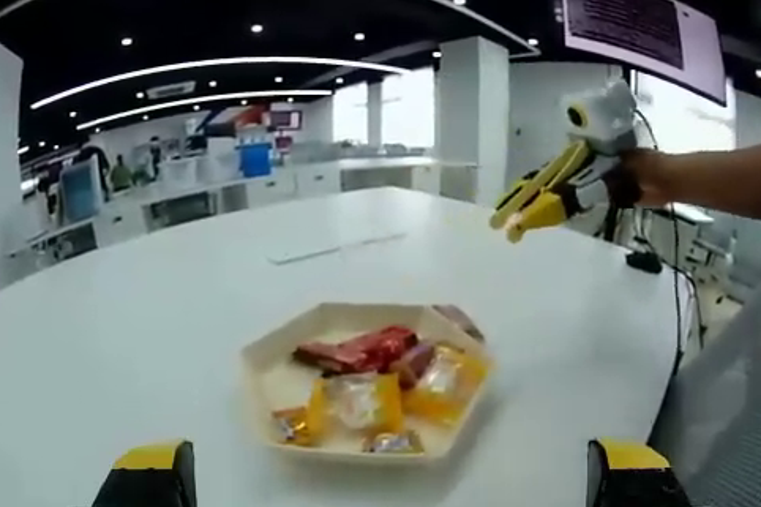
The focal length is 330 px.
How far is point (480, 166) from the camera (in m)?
4.065
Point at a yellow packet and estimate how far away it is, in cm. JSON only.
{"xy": [453, 376], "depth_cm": 25.4}
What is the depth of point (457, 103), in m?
3.992
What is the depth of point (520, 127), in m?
4.478
